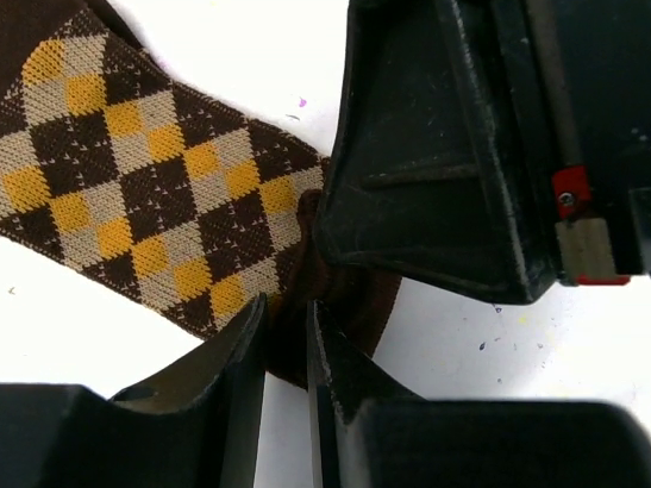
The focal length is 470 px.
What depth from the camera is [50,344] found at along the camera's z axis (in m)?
0.155

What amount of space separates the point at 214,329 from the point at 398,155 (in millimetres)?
85

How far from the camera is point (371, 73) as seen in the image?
9.9cm

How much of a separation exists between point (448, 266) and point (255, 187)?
8.1 cm

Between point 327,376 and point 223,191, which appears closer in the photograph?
point 327,376

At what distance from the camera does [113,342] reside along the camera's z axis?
15.7 centimetres

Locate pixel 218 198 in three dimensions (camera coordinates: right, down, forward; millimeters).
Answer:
(-37, -16, 158)

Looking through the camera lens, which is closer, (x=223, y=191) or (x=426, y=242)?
(x=426, y=242)

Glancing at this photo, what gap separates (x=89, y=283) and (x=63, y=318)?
15mm

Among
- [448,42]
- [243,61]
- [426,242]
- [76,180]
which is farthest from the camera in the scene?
[243,61]

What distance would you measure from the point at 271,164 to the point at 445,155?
8.0 centimetres

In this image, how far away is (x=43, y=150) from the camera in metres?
0.149

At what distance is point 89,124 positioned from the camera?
0.154 m

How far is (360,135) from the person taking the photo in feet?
0.361

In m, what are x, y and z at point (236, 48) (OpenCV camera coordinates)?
(-0.034, -0.075, 0.178)

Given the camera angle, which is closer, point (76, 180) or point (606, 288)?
point (76, 180)

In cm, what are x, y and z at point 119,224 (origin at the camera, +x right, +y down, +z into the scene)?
(-6.9, -0.7, 15.4)

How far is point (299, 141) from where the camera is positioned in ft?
0.533

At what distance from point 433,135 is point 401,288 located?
86 millimetres

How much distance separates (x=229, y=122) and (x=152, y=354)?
85 millimetres

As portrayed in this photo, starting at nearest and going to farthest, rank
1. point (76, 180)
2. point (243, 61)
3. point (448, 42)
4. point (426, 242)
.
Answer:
point (448, 42) → point (426, 242) → point (76, 180) → point (243, 61)

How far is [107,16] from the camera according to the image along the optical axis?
0.163 metres

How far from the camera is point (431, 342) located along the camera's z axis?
168 millimetres
